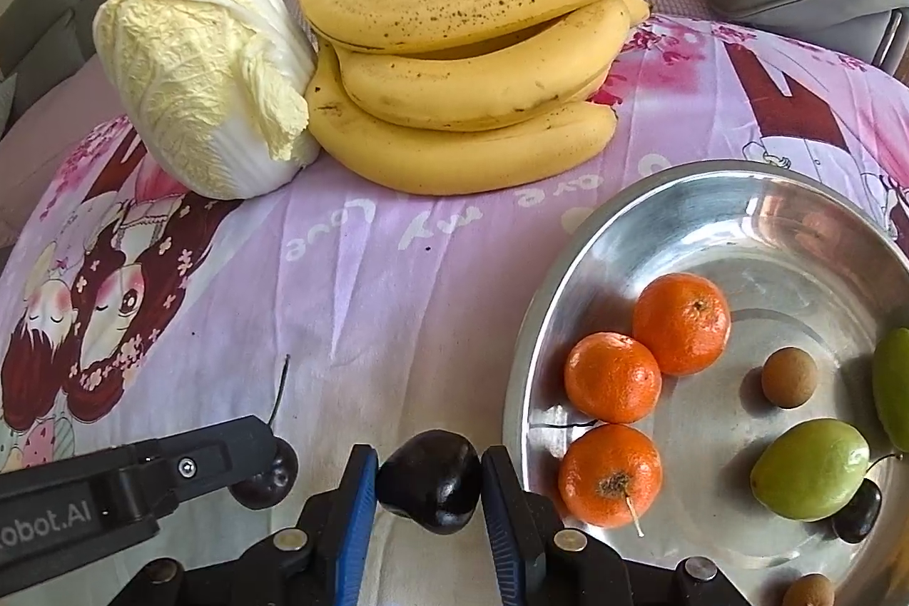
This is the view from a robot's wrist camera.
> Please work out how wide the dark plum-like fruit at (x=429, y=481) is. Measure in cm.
2.7 cm.
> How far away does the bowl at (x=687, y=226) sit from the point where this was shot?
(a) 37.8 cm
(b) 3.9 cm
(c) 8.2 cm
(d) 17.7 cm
d
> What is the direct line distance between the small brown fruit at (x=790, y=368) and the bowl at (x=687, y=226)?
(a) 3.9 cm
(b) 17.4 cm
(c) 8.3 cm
c
